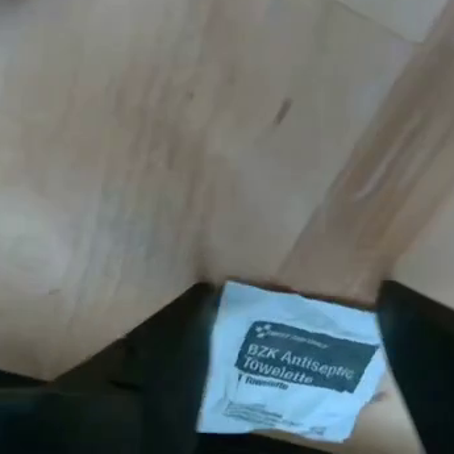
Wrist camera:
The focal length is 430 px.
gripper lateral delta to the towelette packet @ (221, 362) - 0.7 inches left
